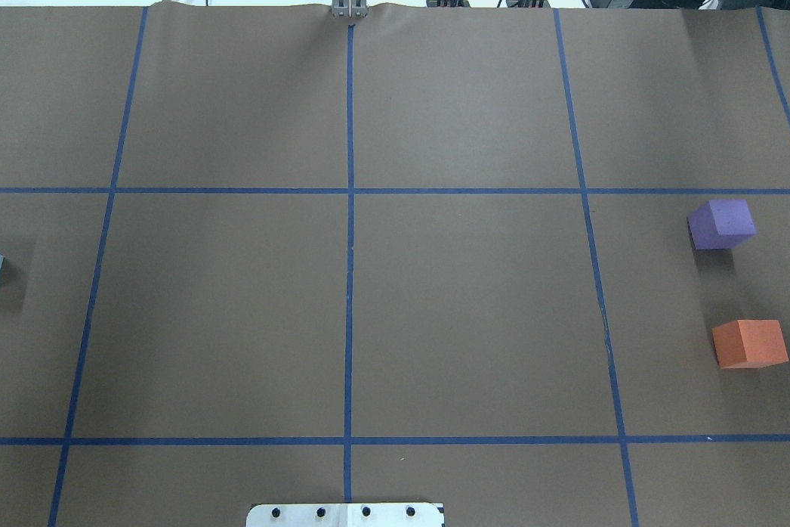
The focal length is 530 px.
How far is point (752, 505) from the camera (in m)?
0.736
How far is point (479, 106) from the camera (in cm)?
97.1
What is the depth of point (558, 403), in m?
0.785
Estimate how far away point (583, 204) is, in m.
0.896
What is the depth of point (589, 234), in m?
0.877
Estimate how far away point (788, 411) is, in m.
0.786
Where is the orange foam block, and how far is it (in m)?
(739, 344), 0.761 m
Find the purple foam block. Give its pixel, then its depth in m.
(715, 224), 0.820 m
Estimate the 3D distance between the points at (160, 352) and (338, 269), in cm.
29.9
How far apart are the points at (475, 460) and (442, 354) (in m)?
0.155
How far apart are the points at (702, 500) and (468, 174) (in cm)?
59.0
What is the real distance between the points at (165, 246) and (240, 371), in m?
0.243
